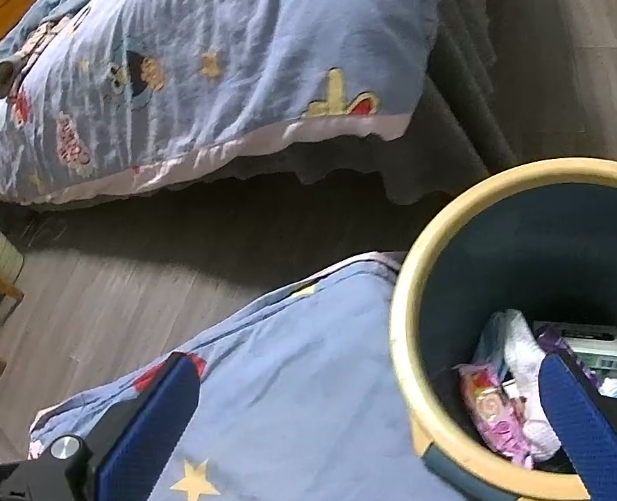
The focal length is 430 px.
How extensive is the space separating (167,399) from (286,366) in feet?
0.83

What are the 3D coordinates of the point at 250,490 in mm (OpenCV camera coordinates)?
(-51, 187, 295)

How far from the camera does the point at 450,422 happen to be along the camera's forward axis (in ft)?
0.76

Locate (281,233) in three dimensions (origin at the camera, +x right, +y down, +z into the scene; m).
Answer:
(-0.051, -0.032, 0.797)

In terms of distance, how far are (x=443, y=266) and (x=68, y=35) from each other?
0.86 metres

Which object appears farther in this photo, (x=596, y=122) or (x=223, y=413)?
(x=596, y=122)

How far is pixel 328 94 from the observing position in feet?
1.05

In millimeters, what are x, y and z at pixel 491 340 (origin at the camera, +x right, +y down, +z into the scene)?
(179, 91, 389)

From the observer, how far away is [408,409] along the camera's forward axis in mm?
252

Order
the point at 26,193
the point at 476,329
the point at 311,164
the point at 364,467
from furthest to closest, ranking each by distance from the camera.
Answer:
the point at 26,193 > the point at 311,164 > the point at 476,329 > the point at 364,467

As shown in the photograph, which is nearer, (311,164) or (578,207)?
(578,207)

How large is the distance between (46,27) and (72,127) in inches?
24.98

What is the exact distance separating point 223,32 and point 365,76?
228 millimetres

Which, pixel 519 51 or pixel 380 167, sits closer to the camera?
pixel 380 167

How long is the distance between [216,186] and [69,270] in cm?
58.7

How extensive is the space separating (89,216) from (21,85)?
19.90 inches

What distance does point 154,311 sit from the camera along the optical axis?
2.792 feet

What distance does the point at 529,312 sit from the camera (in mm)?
415

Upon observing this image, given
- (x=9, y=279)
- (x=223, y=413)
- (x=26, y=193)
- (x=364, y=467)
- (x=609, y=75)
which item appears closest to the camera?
(x=364, y=467)

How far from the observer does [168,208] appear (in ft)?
3.40

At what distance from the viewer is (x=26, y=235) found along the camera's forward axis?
5.134 feet

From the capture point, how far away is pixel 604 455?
6.4cm

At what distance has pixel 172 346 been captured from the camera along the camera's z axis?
2.524 feet
